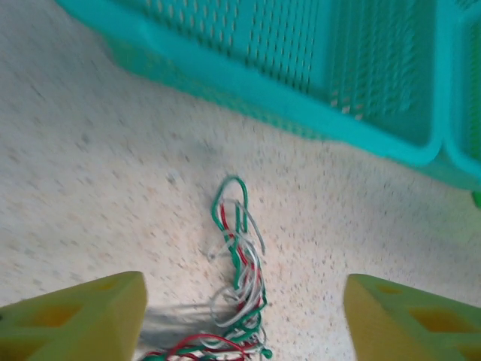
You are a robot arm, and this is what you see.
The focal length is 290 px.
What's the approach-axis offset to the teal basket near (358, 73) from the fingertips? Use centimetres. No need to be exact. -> 22cm or so.
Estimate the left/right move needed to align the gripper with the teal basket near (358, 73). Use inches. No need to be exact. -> 4in right to line up with the teal basket near (358, 73).
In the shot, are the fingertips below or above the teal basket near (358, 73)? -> In the shot, the fingertips are below the teal basket near (358, 73).
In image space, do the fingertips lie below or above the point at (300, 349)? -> In the photo, the fingertips are above the point at (300, 349).
